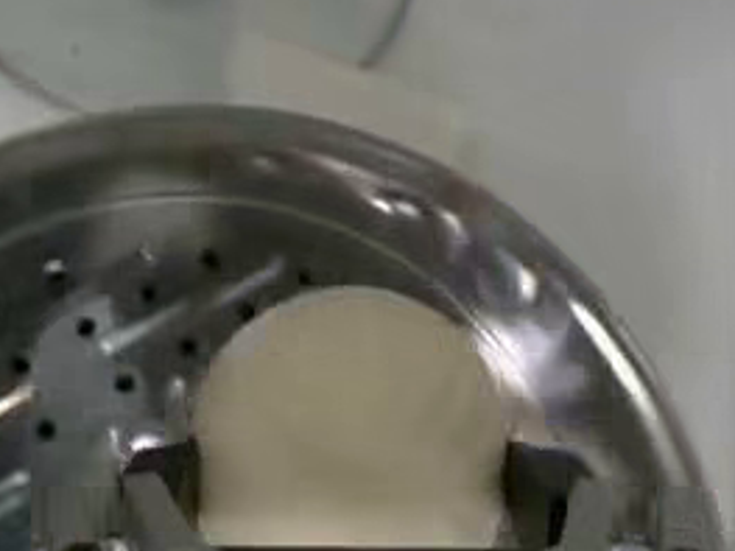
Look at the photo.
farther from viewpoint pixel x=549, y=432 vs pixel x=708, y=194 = Pixel x=708, y=194
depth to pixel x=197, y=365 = 308 millimetres
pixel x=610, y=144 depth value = 546 millimetres
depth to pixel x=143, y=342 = 306 millimetres
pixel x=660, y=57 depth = 568 millimetres
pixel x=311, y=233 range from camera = 302 millimetres
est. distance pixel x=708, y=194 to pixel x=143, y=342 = 383 millimetres
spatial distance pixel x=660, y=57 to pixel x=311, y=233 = 353 millimetres
